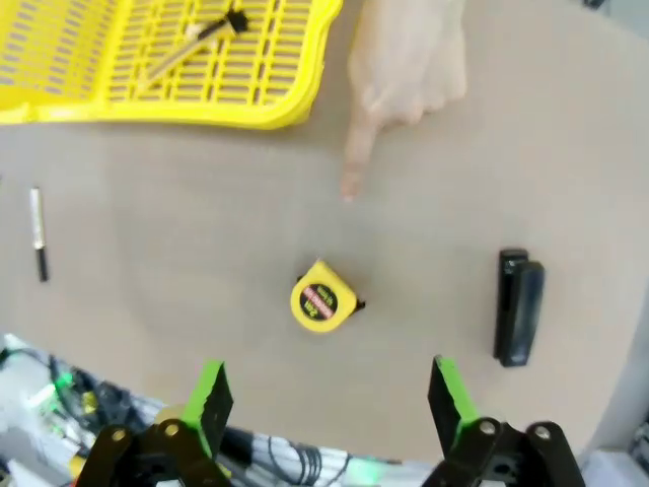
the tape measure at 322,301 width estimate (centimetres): 5.9
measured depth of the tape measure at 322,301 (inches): 14.1
